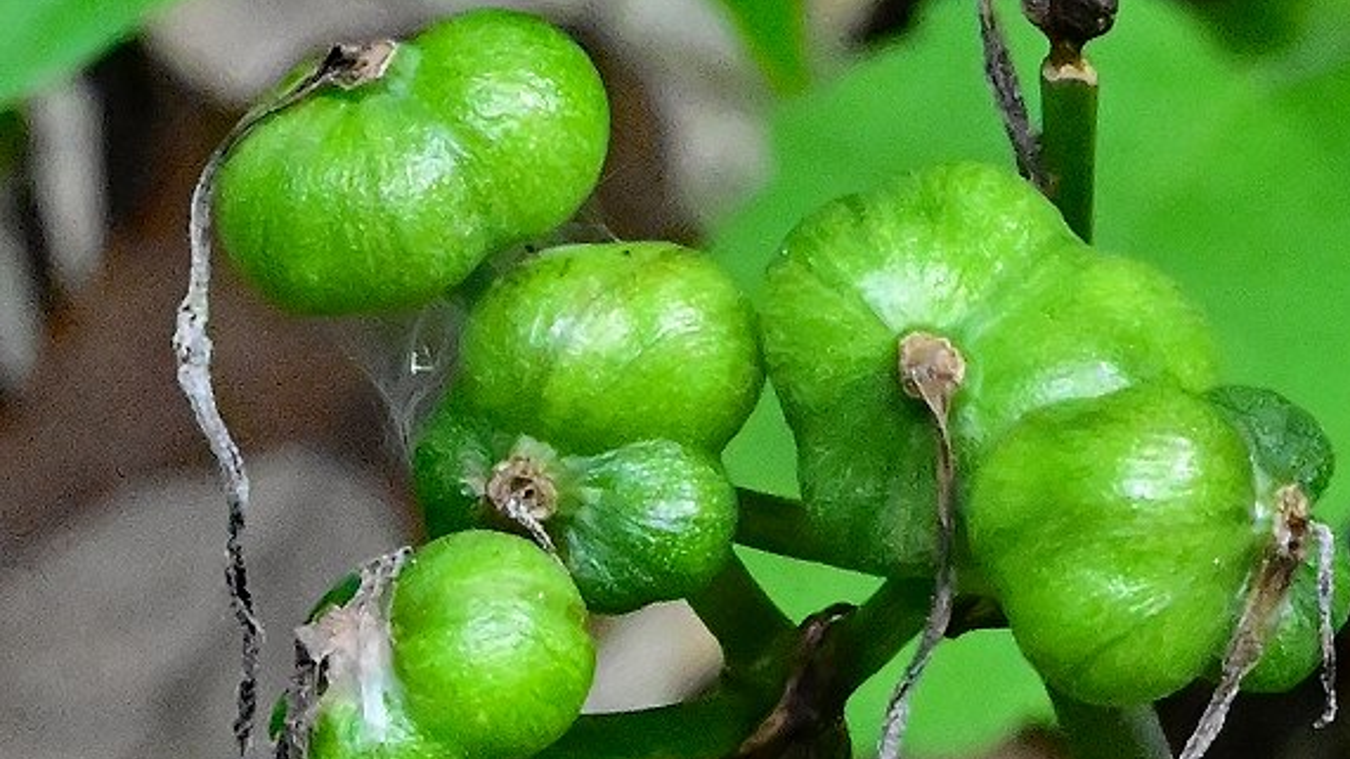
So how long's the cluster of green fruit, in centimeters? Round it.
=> It's about 6 cm long.
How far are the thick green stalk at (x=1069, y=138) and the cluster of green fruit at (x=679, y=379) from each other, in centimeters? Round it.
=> approx 3 cm
